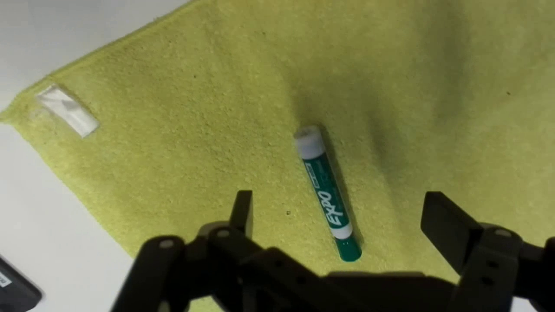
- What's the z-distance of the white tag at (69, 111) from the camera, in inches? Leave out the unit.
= 8.6
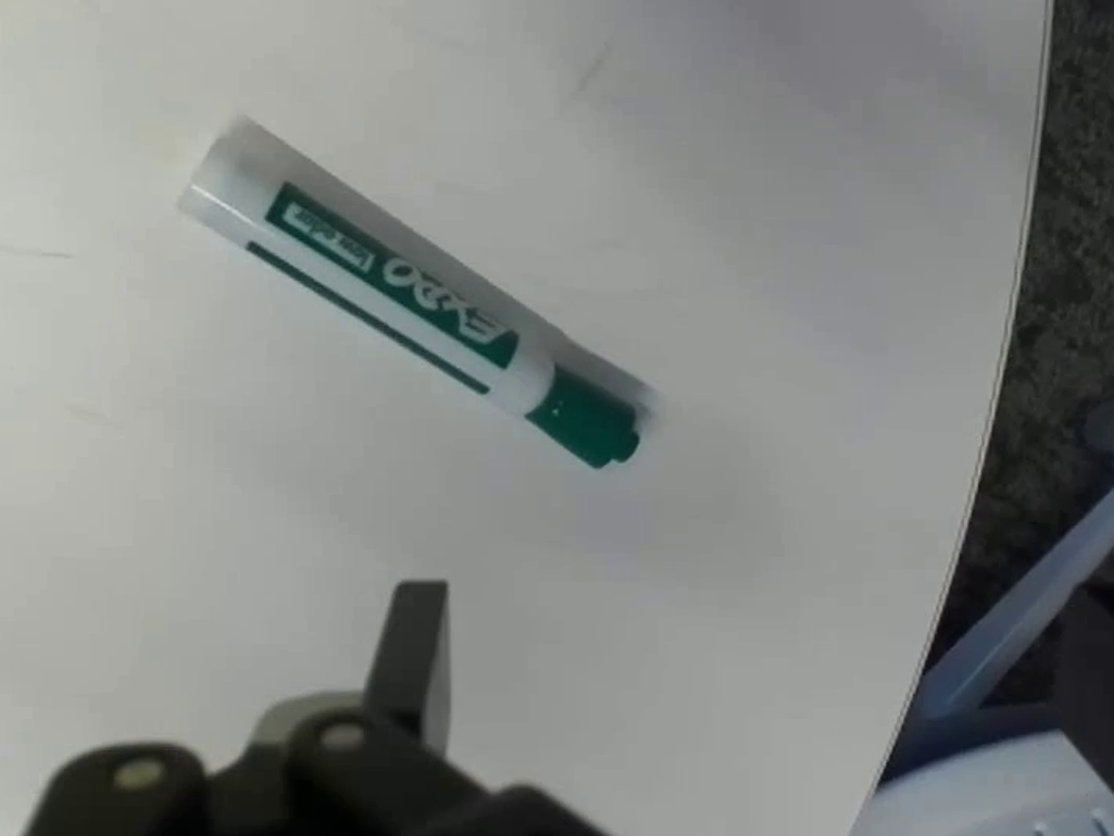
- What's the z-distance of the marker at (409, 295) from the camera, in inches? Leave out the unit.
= 10.1
